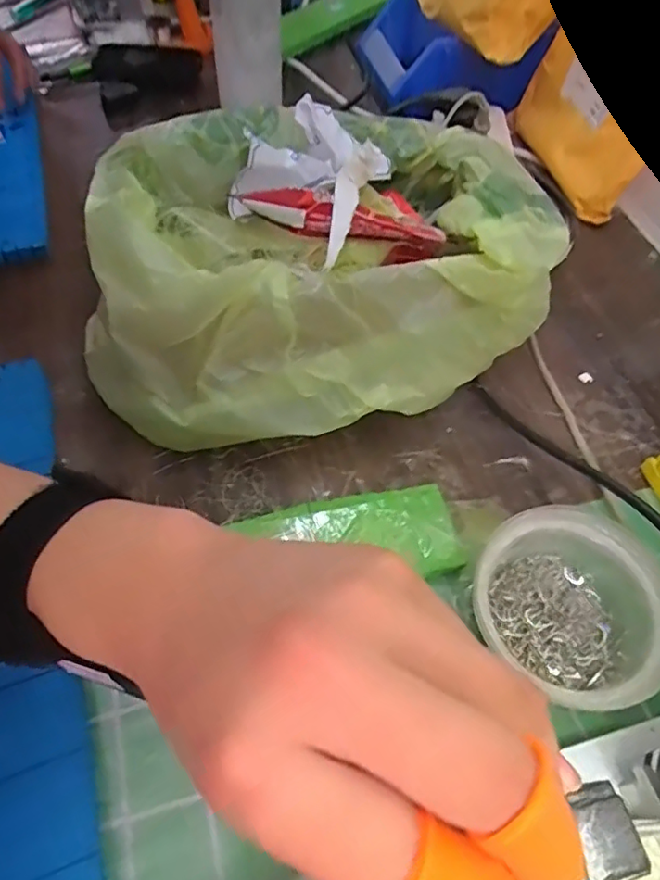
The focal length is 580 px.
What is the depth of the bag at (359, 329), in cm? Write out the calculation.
Endpoints: (87, 248), (569, 248)
Physical size: about 32.2 cm
Size in the image = 569 - 87 = 482 px
Distance from the camera = focal length * physical size / size in the image = 580 * 32.2 / 482 = 38.7 cm
